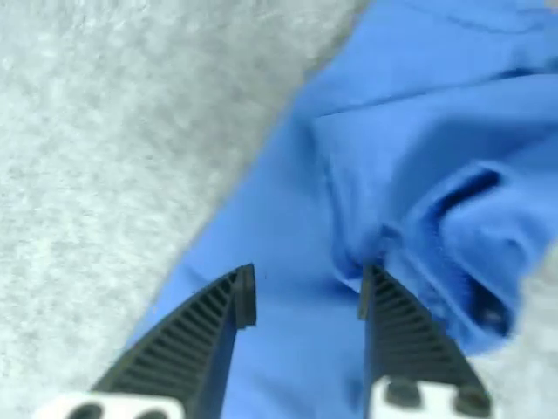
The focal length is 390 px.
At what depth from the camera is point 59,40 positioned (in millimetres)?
208

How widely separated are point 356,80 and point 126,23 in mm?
120

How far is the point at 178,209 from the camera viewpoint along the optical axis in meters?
0.208

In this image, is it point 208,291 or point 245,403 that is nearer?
point 208,291

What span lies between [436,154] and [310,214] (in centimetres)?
6.3

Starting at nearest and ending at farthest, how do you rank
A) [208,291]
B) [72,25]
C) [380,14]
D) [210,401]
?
[210,401]
[208,291]
[380,14]
[72,25]

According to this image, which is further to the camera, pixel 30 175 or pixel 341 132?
pixel 30 175

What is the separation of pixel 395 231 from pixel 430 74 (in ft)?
0.240

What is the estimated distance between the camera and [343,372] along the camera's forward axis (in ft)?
0.665

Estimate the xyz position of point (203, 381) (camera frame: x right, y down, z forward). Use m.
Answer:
(-0.016, 0.036, 0.084)

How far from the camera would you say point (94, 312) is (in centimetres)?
22.1

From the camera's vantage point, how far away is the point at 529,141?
0.171 m

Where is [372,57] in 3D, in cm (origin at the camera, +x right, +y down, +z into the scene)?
(4.4, -7.1, 18.3)

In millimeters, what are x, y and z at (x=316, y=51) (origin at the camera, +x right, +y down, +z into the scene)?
(18, -76, 190)

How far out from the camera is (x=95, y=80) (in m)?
0.208

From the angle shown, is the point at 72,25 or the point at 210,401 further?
the point at 72,25

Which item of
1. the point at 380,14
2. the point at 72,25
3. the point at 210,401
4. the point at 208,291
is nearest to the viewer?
the point at 210,401

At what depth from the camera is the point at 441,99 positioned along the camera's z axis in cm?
17.6

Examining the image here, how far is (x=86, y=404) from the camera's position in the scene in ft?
0.234

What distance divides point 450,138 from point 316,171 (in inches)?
2.42

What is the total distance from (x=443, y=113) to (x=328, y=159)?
0.054m

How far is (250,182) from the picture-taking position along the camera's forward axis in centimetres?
19.7

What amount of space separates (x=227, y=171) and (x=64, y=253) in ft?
0.341
